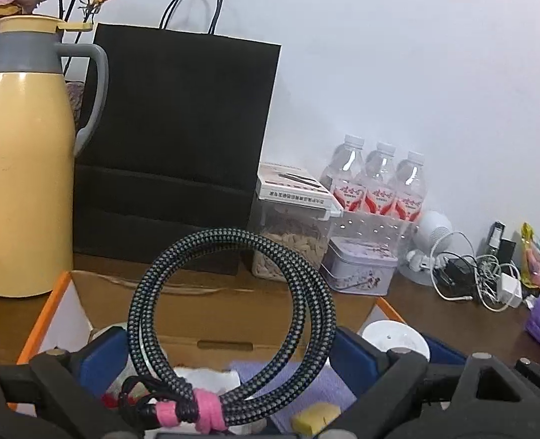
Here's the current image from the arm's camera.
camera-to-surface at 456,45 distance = 594 mm
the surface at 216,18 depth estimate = 492 mm
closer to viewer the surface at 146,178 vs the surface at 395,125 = The surface at 146,178
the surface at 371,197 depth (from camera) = 608 mm
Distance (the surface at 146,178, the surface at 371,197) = 358 mm
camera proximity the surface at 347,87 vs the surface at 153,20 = The surface at 153,20
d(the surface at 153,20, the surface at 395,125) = 442 mm
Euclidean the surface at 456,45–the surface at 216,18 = 450 mm
